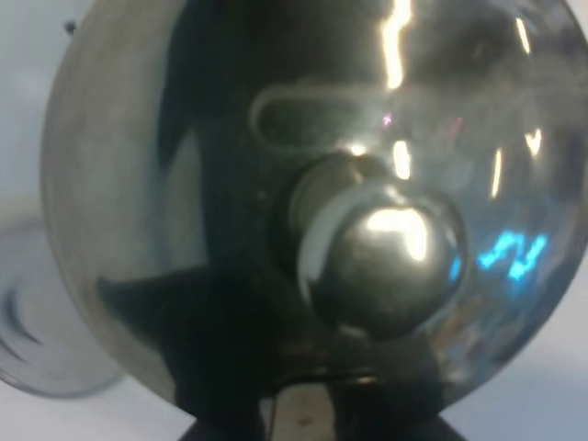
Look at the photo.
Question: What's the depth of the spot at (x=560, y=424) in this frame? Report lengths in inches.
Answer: 11.3 in.

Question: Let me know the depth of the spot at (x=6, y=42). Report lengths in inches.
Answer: 9.8 in.

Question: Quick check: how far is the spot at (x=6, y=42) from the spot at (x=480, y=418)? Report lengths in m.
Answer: 0.291 m.

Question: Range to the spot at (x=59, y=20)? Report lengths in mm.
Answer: 243 mm.

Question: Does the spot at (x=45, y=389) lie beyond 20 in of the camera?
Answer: No.

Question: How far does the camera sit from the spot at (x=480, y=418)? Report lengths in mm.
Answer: 293 mm.

